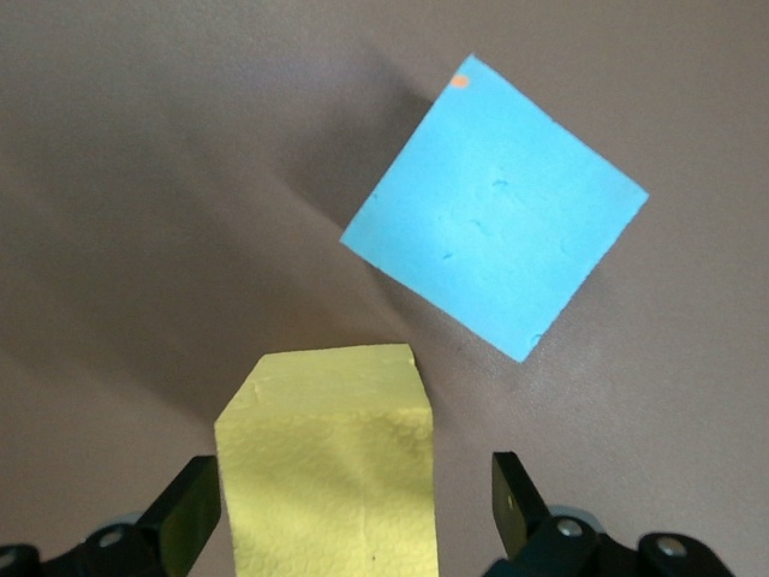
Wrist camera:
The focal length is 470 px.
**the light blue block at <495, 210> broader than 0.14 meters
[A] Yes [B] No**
[B]

